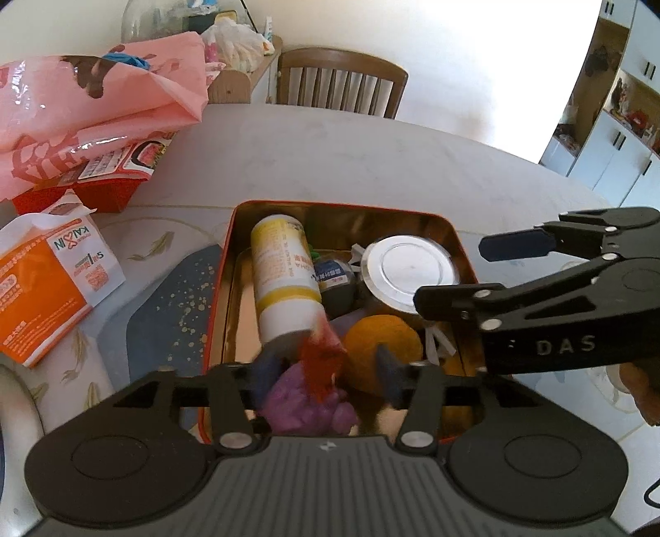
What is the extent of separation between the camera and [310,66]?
0.890 metres

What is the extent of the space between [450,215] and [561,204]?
13.02 inches

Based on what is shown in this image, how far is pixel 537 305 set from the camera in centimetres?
9.1

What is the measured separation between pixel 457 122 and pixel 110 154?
51.87 inches

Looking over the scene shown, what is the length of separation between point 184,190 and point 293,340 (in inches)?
9.84

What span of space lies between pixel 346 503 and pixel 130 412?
0.185 ft

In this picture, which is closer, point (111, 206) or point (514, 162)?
point (111, 206)

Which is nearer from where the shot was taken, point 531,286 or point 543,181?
point 531,286

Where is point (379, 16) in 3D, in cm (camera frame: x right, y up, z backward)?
(18.7, 91.4, -79.6)

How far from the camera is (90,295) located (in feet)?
0.648

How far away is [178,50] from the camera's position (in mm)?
328

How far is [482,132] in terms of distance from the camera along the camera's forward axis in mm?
1156

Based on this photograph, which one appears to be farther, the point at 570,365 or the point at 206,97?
the point at 206,97

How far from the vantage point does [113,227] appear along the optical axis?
279 mm

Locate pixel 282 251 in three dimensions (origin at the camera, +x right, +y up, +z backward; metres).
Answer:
(-0.031, 0.017, -0.218)

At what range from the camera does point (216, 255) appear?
0.903ft

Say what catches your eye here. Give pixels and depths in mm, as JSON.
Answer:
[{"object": "small dark jar", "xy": [336, 281], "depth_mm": 237}, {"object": "pale table", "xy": [371, 157], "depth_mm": 426}, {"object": "wooden chair", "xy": [342, 83], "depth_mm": 969}, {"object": "pink plastic bag", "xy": [98, 108], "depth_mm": 179}]

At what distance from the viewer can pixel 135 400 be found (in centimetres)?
7.2
